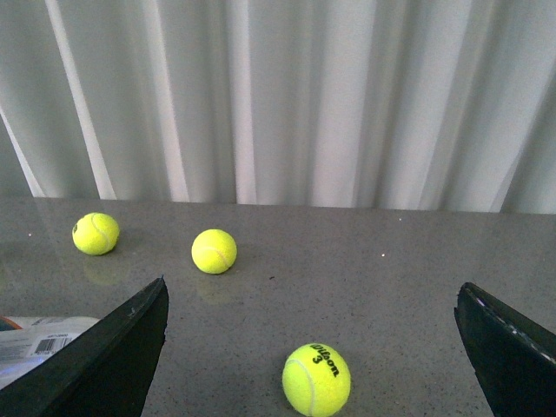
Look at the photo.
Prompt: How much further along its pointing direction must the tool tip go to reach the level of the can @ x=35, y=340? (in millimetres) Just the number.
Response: 142

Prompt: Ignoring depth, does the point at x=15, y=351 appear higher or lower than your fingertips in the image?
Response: lower

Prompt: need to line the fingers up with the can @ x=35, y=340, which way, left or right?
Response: left

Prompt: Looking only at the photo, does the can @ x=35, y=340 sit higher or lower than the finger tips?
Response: lower

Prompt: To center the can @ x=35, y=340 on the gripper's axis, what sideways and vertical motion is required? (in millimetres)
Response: 237 left; 195 down

